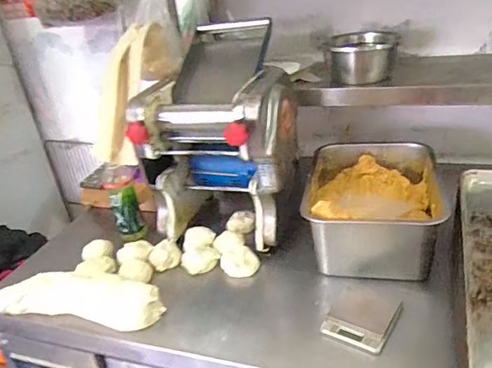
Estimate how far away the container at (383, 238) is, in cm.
97.3
